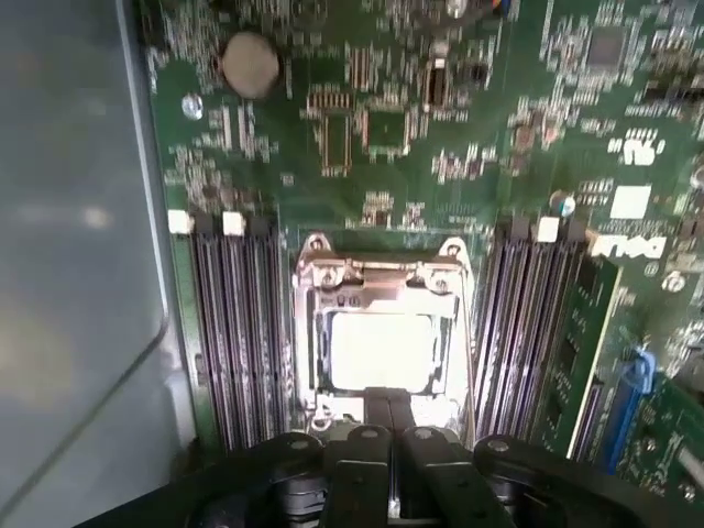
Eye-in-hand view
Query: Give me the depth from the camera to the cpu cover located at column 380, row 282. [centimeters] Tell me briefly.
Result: Depth: 17.8 centimetres.
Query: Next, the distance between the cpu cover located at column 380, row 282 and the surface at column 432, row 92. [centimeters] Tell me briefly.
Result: My estimate is 7.4 centimetres.
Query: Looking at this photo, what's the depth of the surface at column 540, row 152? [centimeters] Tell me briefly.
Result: Roughly 16.2 centimetres from the viewpoint.
